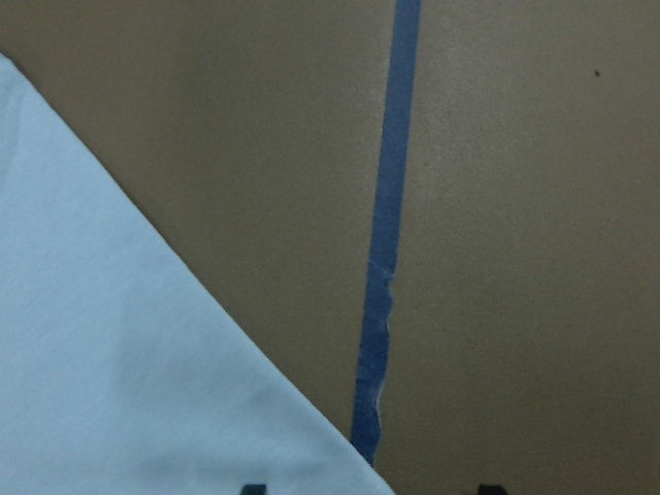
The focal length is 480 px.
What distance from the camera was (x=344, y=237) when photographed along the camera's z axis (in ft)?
0.57

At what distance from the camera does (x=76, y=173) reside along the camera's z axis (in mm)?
184

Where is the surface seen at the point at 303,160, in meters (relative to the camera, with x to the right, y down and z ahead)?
(-0.011, -0.033, 0.183)

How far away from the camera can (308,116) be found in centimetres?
18.7

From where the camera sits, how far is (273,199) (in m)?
0.18

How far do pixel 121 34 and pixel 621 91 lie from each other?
20.2 cm

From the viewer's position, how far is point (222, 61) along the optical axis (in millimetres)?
193

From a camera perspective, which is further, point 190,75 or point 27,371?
point 190,75

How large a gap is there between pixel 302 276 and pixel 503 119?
0.322 feet

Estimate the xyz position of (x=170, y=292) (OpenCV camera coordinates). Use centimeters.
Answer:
(-5.8, 1.7, 17.3)

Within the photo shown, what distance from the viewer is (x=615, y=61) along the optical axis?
18.7 cm

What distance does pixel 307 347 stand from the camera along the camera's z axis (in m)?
0.17

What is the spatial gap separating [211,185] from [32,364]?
90 mm

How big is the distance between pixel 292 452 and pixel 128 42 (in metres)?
0.17

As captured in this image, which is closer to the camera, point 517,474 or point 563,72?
point 517,474

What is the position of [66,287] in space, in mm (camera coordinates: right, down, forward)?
(-97, 15, 175)

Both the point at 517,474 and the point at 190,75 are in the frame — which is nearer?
the point at 517,474

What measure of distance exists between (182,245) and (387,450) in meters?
0.10

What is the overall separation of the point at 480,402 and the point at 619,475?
0.05m

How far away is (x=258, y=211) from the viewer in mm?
179

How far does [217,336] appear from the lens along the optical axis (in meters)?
0.17
